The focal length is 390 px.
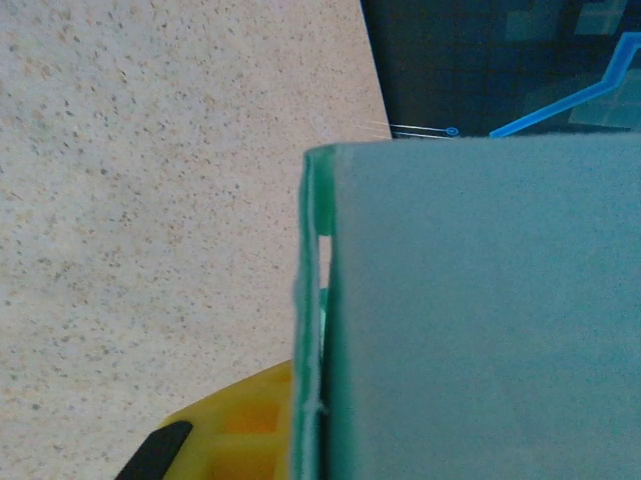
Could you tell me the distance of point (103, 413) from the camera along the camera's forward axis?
23.5 cm

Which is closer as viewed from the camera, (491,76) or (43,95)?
(43,95)

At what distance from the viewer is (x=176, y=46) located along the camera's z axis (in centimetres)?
22.0

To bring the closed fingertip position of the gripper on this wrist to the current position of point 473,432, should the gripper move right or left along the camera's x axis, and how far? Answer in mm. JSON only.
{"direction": "right", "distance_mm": 19}

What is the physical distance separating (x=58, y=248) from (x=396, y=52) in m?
0.445

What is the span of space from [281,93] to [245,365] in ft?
0.824

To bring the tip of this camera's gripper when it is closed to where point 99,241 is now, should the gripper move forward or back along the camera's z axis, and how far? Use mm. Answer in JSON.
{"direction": "forward", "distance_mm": 113}

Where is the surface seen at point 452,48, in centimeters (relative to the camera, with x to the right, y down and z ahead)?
(15.5, -22.4, 45.4)

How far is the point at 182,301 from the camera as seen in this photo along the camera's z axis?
0.275 m

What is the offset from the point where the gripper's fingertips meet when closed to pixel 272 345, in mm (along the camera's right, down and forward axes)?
(-52, 78, 321)

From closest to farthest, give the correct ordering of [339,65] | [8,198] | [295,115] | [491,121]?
[8,198] → [295,115] → [339,65] → [491,121]

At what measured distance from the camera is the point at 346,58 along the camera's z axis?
40.9 cm

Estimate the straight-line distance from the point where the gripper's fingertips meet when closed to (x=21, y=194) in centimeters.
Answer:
16.0

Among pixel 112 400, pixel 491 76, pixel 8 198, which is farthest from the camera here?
pixel 491 76

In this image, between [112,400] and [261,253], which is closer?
[112,400]

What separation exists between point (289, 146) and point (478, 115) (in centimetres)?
32.0

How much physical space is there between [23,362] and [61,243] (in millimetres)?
60

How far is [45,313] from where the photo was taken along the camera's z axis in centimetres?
18.9

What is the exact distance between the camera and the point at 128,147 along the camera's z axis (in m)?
0.209

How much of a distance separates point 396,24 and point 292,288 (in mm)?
327

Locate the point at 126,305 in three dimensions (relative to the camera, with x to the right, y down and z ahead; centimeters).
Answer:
(-11.6, 4.0, 23.2)

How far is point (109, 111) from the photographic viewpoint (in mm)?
195

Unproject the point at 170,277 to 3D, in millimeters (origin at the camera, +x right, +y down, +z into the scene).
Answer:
(-100, 25, 259)

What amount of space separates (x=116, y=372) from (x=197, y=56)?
0.200 m

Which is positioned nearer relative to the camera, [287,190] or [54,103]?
[54,103]

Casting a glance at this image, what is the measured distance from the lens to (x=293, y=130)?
353 millimetres

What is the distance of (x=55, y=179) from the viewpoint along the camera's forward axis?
7.04 inches
